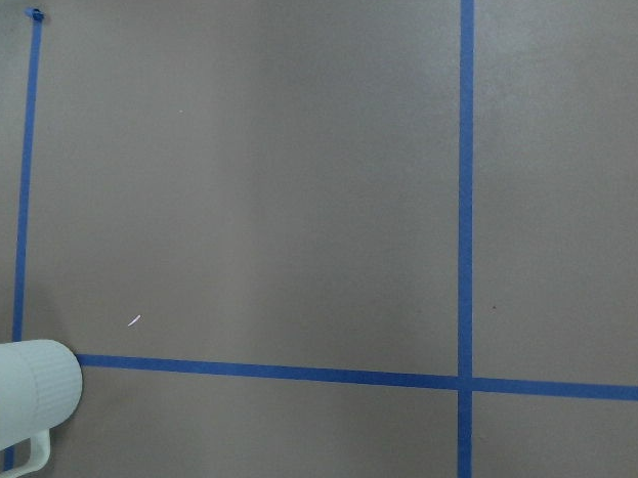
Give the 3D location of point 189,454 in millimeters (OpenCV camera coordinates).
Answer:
(-106, 178, 390)

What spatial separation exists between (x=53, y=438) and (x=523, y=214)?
0.438 m

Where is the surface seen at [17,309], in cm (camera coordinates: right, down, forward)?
(-27.7, 6.5, 43.5)

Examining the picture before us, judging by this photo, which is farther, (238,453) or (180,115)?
(180,115)

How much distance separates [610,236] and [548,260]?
1.80 inches

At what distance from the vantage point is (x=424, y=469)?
353 millimetres

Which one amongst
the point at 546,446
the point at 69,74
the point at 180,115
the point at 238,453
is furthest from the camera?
the point at 69,74

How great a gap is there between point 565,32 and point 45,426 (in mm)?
510

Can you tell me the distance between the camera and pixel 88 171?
431 millimetres

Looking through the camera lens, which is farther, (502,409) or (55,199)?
(55,199)

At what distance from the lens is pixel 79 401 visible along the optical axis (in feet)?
1.358

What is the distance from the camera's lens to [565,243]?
0.347 meters

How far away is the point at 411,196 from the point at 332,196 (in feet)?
0.206

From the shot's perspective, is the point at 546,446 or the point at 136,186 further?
the point at 136,186

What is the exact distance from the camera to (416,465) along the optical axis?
0.355 m

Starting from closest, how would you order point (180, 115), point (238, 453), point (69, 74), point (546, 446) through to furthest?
point (546, 446) < point (238, 453) < point (180, 115) < point (69, 74)

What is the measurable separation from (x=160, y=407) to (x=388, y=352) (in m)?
0.198

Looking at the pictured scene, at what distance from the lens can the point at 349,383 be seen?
36.9 cm

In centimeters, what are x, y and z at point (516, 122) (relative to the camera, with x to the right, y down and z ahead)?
(15.0, -8.9, 36.1)

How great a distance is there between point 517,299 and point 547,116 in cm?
14.0

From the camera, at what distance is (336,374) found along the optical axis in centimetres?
37.2

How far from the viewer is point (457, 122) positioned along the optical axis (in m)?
0.369

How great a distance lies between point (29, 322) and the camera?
16.97 inches
